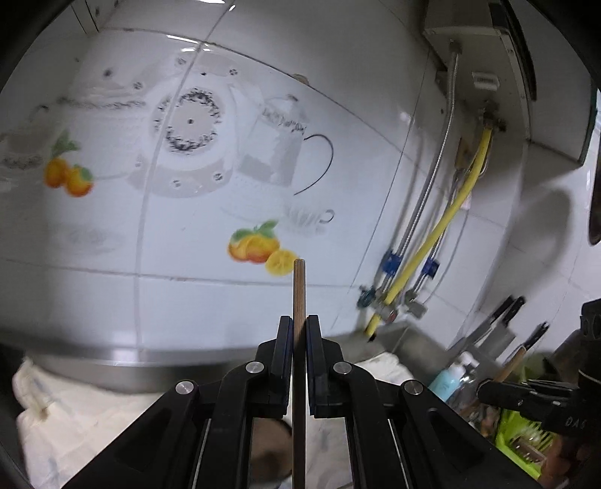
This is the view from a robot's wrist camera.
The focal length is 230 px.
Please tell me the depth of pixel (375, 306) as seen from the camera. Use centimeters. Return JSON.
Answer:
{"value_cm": 41.0}
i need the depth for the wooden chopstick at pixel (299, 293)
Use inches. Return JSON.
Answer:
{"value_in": 4.8}
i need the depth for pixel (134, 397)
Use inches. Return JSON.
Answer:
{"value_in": 8.3}
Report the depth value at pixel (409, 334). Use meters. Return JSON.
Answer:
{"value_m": 0.585}
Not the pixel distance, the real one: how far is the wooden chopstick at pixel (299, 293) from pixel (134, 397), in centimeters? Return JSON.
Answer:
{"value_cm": 29.2}
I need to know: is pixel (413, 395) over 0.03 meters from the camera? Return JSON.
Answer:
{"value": true}
